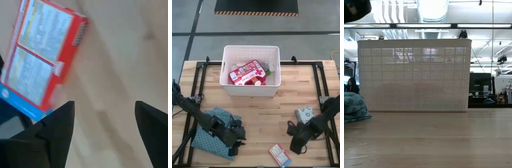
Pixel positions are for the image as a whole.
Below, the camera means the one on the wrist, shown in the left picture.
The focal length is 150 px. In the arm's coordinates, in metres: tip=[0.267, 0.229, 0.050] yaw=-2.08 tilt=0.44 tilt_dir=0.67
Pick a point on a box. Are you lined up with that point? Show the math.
Box: pixel (41, 55)
Where the gripper would land: (125, 91)
Gap right in the image ≈ -0.092 m
Gap up in the image ≈ 0.037 m
Image right, in the arm's axes = (cos(yaw), sin(yaw)) = (cos(-2.08), sin(-2.08)) = (-0.487, -0.873)
Image up, in the arm's axes = (-sin(yaw), cos(yaw)) = (0.873, -0.487)
Move = gap right · image right + gap up · image up = -0.092 · (-0.487, -0.873) + 0.037 · (0.873, -0.487) = (0.077, 0.062) m
Target = tip + move = (0.267, 0.229) + (0.077, 0.062) = (0.344, 0.291) m
Distance to move = √(0.077² + 0.062²) = 0.099 m
Lined up (within 0.02 m)? 0.099 ≥ 0.02, so no
